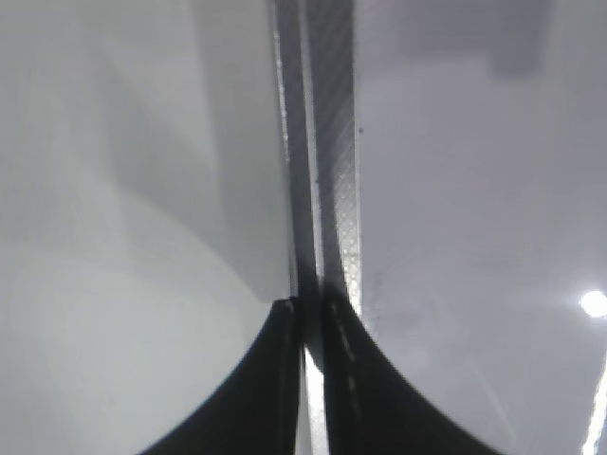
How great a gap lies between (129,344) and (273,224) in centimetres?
5.7

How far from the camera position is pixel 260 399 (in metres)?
0.07

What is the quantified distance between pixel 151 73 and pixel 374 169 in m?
0.06

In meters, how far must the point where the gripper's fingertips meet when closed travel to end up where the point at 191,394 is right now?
0.05

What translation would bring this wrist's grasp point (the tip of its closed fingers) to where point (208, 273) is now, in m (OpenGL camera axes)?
(-0.029, 0.018, -0.011)

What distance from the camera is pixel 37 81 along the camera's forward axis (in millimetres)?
108

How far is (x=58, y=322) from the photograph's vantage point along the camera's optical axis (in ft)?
0.43

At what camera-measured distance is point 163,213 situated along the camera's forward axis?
4.83 inches

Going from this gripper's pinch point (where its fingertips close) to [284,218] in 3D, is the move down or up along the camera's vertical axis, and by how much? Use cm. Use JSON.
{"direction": "up", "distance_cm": 3.4}

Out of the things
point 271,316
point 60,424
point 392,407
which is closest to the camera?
point 392,407

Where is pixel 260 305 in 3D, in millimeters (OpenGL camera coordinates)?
(-13, -27, -137)

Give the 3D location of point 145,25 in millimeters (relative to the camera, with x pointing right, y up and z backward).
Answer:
(-35, 42, -106)

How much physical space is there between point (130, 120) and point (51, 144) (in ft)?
0.07

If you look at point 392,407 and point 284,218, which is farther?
point 284,218

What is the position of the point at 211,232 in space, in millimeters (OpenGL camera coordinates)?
(-25, -6, -126)

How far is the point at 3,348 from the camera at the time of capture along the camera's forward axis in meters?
0.13

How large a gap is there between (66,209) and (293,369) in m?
0.07

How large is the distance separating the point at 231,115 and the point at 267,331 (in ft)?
0.17

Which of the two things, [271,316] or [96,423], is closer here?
[271,316]

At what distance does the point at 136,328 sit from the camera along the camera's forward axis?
0.443 feet

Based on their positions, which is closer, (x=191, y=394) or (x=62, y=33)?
(x=62, y=33)

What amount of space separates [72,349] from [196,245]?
0.05m

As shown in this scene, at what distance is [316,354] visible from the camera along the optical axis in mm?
129

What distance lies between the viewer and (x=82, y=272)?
126 mm

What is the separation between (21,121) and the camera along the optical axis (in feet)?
0.36

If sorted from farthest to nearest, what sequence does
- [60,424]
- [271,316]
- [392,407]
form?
[60,424]
[271,316]
[392,407]

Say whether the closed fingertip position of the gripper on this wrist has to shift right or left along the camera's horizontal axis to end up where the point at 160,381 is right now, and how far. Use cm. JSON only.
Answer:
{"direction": "left", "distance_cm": 4.6}
